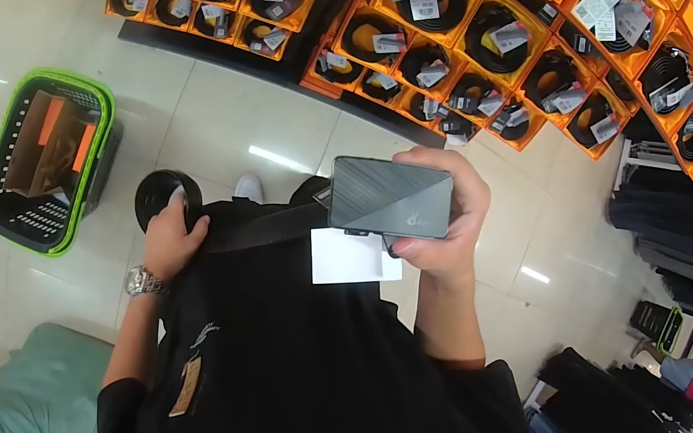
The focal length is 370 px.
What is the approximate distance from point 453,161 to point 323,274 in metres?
0.140

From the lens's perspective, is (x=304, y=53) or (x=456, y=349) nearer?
(x=456, y=349)

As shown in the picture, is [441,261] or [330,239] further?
[330,239]

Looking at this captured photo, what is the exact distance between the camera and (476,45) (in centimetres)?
57.2

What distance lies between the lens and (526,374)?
206.6 centimetres

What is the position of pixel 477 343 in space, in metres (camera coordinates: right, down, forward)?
(0.153, 0.139, 0.378)

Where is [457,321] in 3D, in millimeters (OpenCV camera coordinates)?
(110, 99, 332)

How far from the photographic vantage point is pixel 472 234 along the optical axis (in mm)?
244

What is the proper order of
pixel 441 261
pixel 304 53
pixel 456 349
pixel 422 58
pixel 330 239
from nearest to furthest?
pixel 441 261
pixel 330 239
pixel 456 349
pixel 422 58
pixel 304 53

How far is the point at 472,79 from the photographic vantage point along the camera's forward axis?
2.857ft

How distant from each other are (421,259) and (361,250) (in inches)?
3.43

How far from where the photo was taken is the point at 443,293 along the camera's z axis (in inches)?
12.21

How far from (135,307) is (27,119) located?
2.571 ft

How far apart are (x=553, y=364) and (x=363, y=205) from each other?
8.370 feet

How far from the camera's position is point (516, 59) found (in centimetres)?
58.2

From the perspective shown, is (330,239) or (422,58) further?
(422,58)

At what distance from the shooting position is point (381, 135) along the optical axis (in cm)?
151.5

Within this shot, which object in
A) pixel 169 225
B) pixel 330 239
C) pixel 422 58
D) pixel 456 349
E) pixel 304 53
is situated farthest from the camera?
pixel 304 53

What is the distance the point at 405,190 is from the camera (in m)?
0.198

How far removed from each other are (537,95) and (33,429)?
1.814 m

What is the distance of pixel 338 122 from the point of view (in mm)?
1489

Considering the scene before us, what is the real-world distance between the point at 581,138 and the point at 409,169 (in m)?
0.709

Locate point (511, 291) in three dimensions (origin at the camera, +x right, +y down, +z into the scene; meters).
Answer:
(0.934, 0.391, 1.866)
